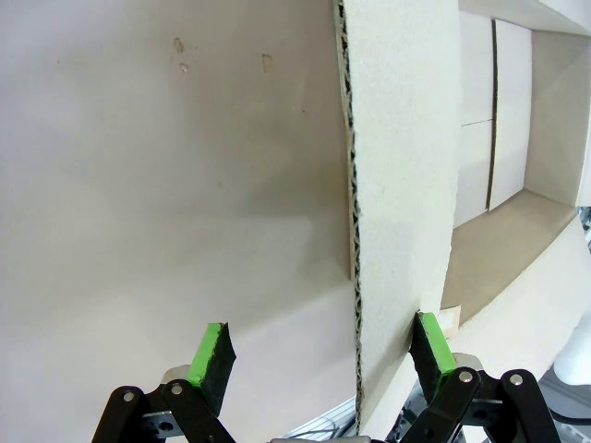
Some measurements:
The depth of the spot at <544, 176> is 40.7 cm.
The depth of the spot at <488, 341> is 23.7 cm.
The depth of the spot at <78, 305> is 19.0 cm.
The depth of the spot at <300, 315> is 30.0 cm.
The depth of the spot at <97, 237> is 18.3 cm.
